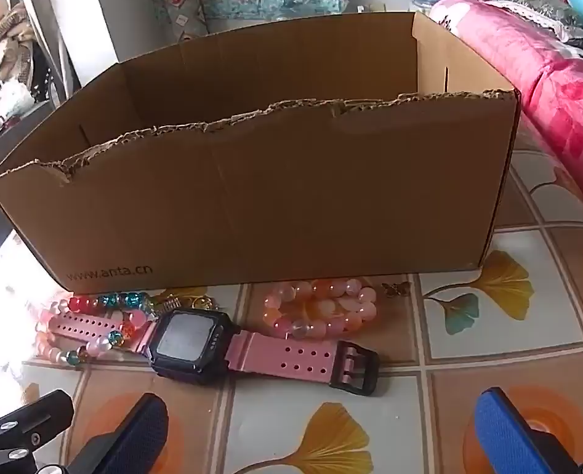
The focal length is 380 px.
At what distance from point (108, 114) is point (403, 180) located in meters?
0.281

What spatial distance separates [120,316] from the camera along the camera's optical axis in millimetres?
219

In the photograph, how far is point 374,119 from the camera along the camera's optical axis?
143 mm

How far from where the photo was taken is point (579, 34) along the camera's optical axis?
0.491 metres

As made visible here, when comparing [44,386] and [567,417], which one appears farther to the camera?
[44,386]

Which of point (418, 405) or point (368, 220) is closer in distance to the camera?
point (418, 405)

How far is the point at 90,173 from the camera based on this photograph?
0.168 m

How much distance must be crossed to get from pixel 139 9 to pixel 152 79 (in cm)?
191.7

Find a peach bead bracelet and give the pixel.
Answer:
(322, 309)

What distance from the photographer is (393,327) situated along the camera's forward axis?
0.592 ft

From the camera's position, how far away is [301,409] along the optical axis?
0.157 m

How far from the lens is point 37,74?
159.0 cm

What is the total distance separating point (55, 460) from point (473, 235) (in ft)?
0.847

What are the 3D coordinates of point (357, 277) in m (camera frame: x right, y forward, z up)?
(0.037, 0.209, -0.023)

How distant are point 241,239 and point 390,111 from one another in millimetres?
99

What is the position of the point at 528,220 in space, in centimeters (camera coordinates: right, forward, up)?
(15.6, 21.7, 1.6)

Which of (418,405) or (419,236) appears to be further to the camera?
(419,236)

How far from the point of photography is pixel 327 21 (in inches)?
12.27
